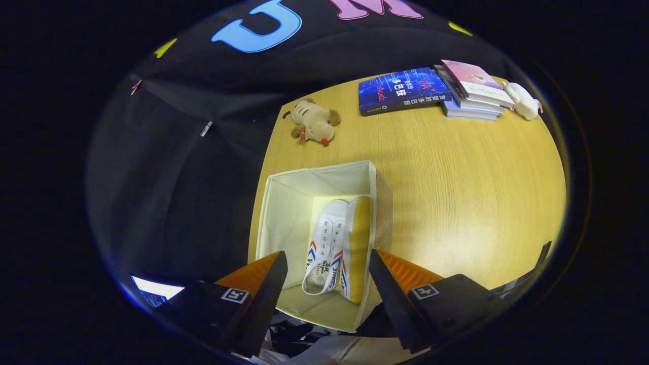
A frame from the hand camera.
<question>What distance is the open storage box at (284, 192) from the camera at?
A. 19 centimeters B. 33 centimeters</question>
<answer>B. 33 centimeters</answer>
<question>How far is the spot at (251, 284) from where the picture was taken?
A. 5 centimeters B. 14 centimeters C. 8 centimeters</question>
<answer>C. 8 centimeters</answer>
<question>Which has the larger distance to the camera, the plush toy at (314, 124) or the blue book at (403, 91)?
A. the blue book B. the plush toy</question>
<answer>B. the plush toy</answer>
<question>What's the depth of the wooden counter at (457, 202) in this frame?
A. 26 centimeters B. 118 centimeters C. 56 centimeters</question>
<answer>A. 26 centimeters</answer>
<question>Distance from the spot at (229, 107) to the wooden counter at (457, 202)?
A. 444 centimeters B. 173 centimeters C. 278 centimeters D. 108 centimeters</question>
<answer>D. 108 centimeters</answer>
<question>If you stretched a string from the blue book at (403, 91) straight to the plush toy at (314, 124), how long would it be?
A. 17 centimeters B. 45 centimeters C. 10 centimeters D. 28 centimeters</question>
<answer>D. 28 centimeters</answer>
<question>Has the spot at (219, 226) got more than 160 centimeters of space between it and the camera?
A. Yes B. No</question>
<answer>B. No</answer>
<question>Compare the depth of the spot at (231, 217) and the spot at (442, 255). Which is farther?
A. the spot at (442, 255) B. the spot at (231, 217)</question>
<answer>B. the spot at (231, 217)</answer>
